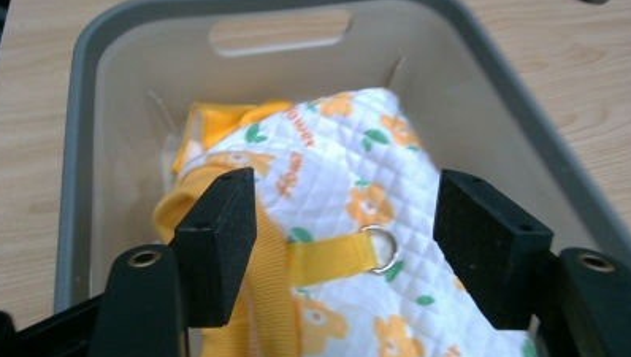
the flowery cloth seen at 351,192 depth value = 19 cm.
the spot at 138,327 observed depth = 5 cm.
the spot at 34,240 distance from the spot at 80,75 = 11 cm.
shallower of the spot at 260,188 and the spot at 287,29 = The spot at 260,188.
